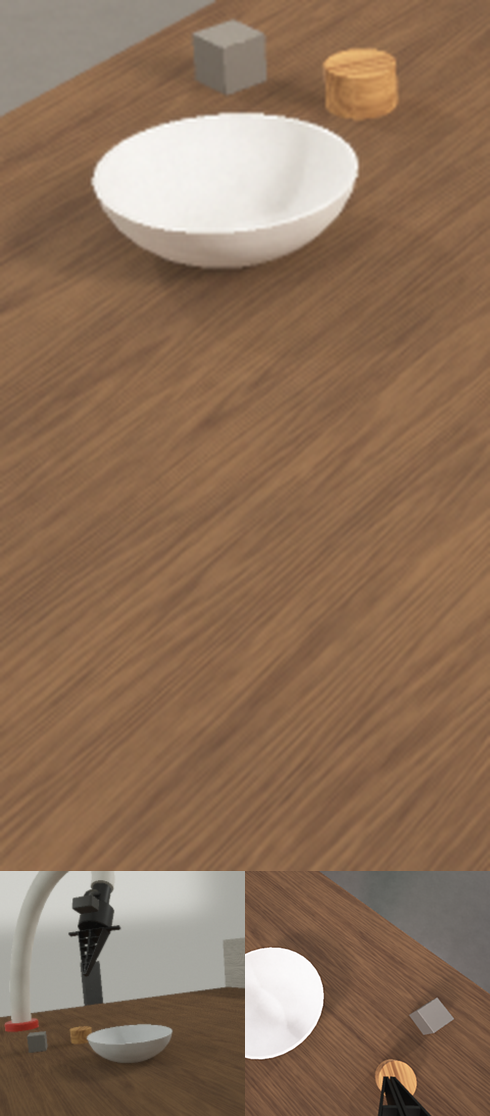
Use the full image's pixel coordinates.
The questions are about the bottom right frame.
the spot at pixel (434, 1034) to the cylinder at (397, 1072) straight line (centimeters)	8.5
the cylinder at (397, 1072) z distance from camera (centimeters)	22.7
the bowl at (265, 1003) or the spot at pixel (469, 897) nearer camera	bowl at (265, 1003)
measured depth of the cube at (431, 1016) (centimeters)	24.7
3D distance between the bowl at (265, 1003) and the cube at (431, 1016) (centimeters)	23.6
